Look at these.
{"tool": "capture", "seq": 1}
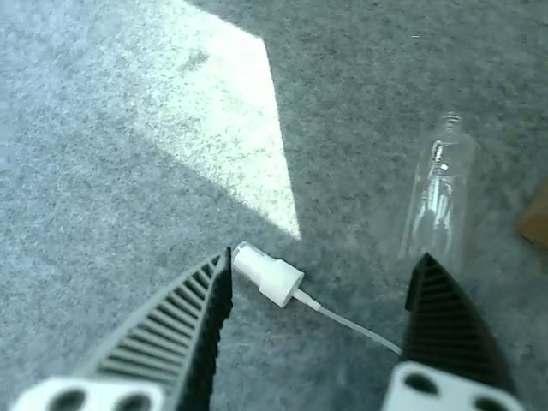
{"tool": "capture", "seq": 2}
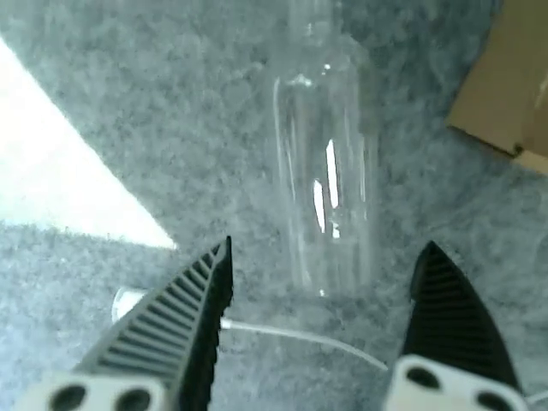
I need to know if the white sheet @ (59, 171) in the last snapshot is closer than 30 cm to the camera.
Yes.
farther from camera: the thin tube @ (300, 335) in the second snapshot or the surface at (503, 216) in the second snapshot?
thin tube @ (300, 335) in the second snapshot
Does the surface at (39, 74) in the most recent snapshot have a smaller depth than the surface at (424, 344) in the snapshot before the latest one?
No.
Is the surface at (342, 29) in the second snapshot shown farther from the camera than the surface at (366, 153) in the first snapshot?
No.
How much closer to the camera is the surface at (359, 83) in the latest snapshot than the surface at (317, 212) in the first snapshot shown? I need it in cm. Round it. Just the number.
7
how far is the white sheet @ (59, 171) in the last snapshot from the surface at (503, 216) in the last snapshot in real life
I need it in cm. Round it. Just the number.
20
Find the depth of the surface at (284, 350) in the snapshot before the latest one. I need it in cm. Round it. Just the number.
20
